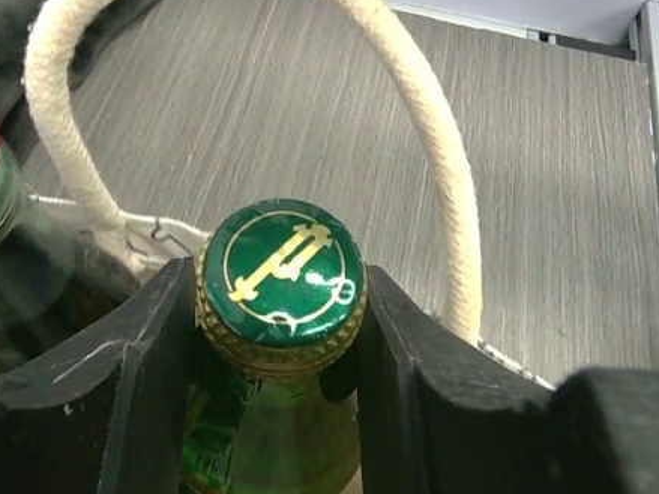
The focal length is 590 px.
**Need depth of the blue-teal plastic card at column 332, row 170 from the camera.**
Blue-teal plastic card not visible.

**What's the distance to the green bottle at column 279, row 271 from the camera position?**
0.104 m.

